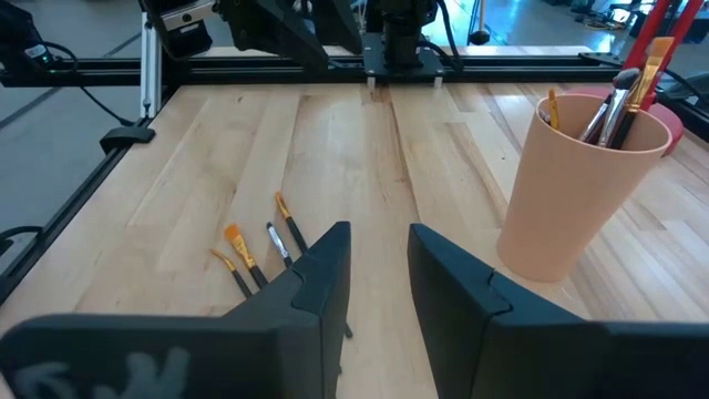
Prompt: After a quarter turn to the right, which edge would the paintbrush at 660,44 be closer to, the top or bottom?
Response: bottom

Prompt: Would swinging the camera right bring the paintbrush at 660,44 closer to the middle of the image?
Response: yes

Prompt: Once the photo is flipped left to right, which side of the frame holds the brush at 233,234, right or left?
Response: right

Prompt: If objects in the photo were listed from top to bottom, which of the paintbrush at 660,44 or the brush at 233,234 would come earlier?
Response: the paintbrush

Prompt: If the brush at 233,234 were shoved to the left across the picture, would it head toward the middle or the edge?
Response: the edge

